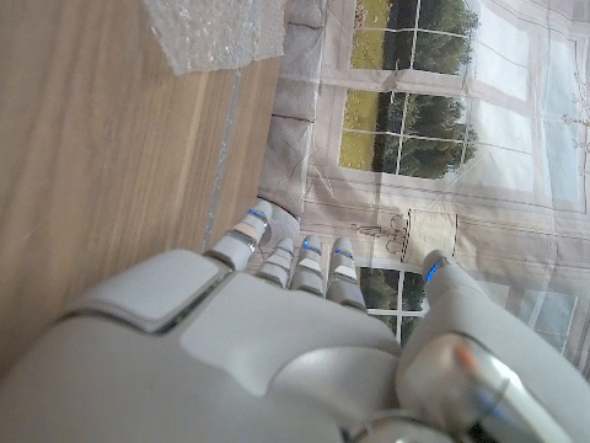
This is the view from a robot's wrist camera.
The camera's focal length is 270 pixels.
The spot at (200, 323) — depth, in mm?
Roughly 63 millimetres

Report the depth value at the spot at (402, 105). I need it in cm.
Roughly 54.8 centimetres

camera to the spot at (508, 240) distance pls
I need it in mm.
Roughly 530 millimetres

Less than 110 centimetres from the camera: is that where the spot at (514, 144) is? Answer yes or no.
Yes

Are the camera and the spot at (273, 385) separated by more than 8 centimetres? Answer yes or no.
No

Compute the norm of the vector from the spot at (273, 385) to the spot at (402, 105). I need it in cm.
Roughly 59.7 centimetres

